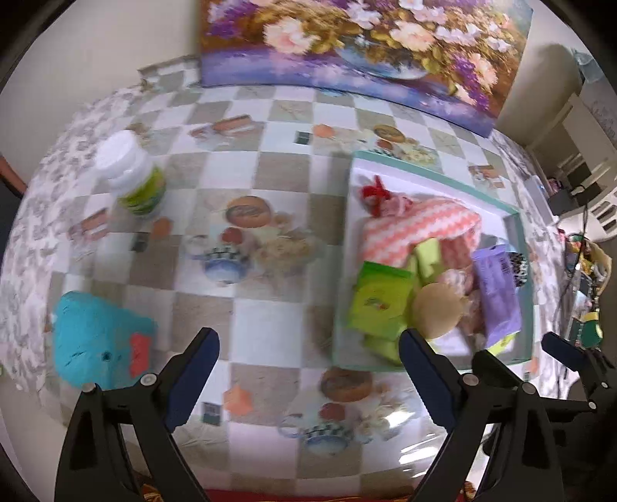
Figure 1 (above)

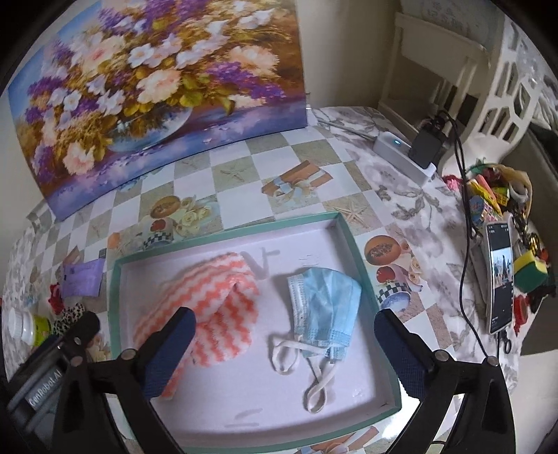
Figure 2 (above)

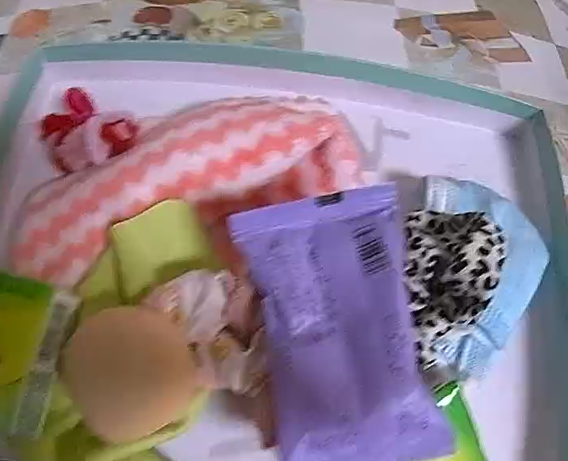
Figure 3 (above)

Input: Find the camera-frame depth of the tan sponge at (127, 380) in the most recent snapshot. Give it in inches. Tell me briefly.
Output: About 6.5 inches from the camera.
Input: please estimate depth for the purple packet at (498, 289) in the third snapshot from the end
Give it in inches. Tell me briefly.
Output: Its depth is about 7.4 inches.
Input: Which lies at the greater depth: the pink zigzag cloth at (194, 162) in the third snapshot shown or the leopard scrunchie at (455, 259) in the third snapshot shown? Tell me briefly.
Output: The pink zigzag cloth sits farther back.
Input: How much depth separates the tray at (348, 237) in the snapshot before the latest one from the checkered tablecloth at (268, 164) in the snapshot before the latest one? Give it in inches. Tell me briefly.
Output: Just about 3.2 inches.
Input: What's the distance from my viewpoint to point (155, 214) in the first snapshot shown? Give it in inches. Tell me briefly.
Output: Its depth is about 9.3 inches.
